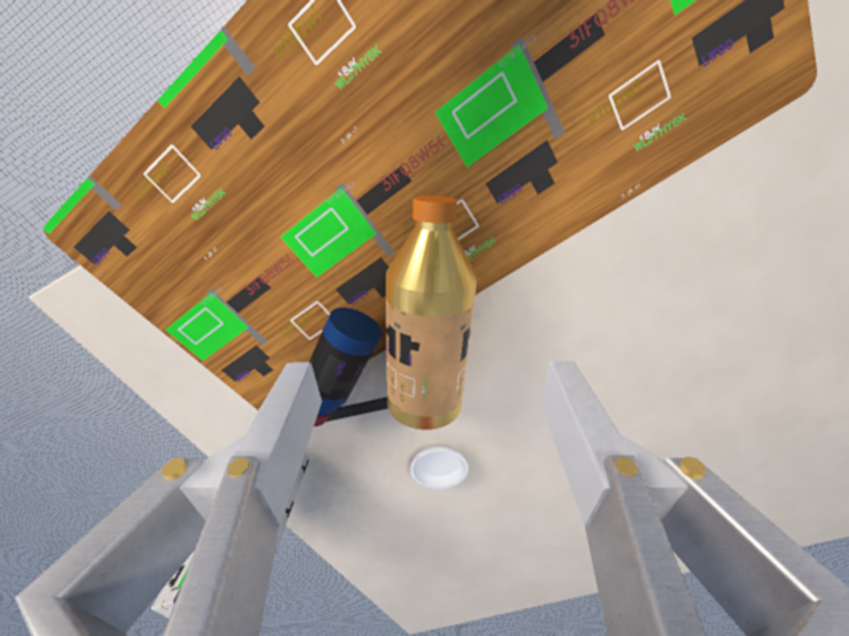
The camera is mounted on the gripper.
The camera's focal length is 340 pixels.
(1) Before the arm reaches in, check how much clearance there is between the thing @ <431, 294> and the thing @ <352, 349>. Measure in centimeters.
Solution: 0.6
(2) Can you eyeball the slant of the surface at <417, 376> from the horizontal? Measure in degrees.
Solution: 13
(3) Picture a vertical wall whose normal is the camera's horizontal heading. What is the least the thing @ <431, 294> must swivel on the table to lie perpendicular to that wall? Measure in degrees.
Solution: 2
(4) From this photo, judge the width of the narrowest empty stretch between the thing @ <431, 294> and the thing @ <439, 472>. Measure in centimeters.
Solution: 8.5
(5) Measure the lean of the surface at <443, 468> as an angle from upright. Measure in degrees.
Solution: 89
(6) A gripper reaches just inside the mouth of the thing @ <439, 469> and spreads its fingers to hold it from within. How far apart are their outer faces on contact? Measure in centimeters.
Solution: 6.0
